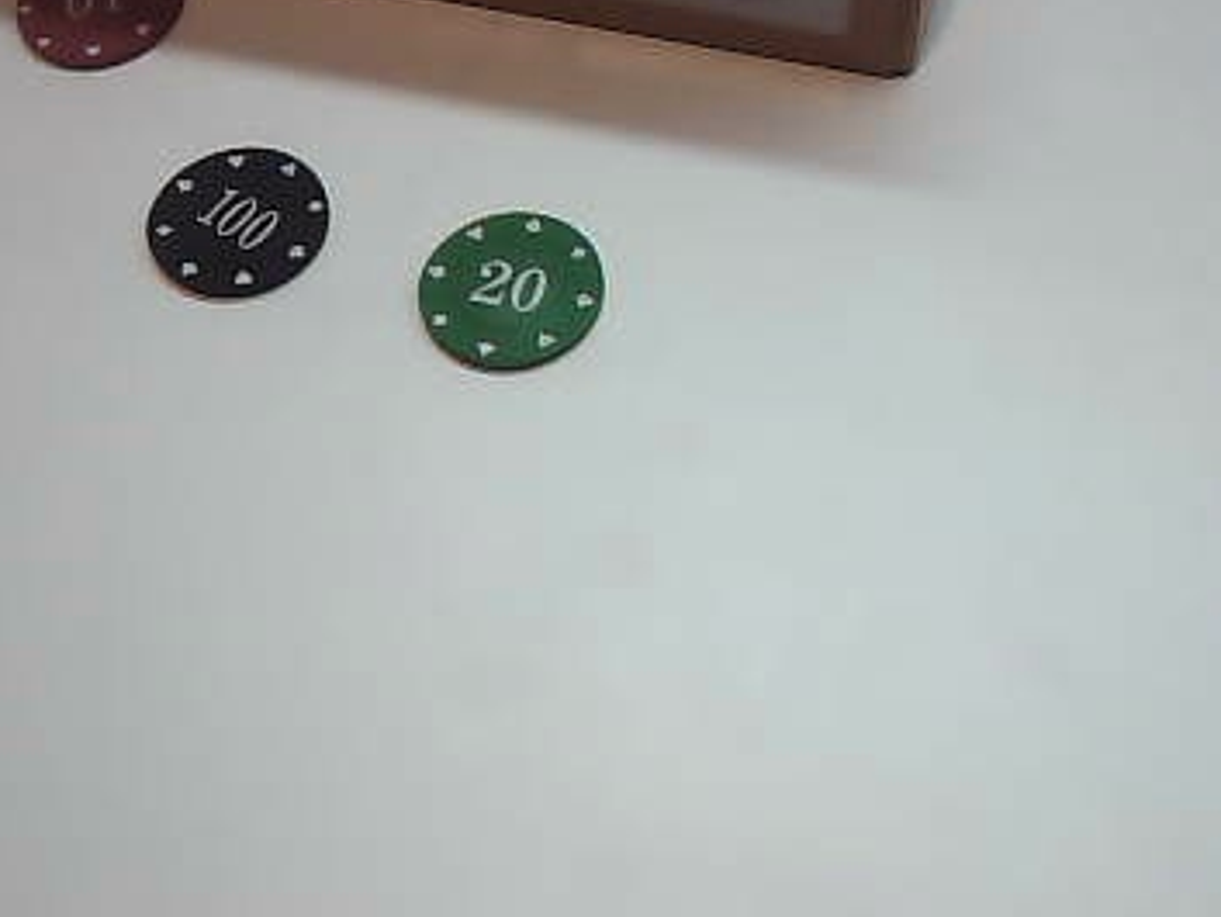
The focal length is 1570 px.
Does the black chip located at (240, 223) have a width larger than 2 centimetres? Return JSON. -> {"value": true}
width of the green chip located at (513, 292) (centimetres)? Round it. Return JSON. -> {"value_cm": 4}
